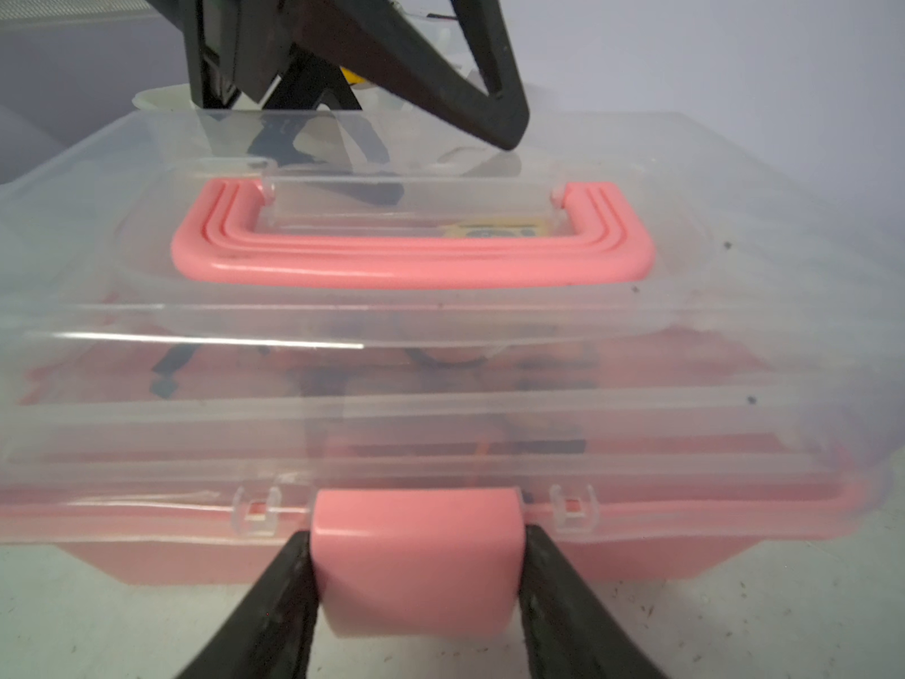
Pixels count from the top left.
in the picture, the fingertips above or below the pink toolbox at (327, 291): below
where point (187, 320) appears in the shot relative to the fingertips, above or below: above
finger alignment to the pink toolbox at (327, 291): left by 0.9 in, up by 2.2 in
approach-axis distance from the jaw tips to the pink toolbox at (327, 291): 1.0 in
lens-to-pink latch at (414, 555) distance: 3.1 in
